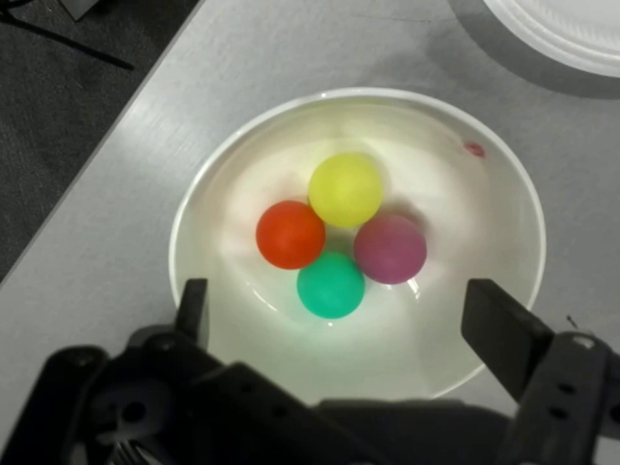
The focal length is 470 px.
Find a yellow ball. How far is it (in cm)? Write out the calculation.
Position in the image: (345, 189)
Opposite edges: (307, 190), (383, 190)
Size in pixels = 383 - 307 = 76 px
True size ~ 3.9 cm
Distance = focal length * true size / size in pixels = 470 * 3.9 / 76 = 24.1 cm
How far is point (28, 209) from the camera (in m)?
1.168
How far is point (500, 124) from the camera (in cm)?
26.5
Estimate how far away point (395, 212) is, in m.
0.277
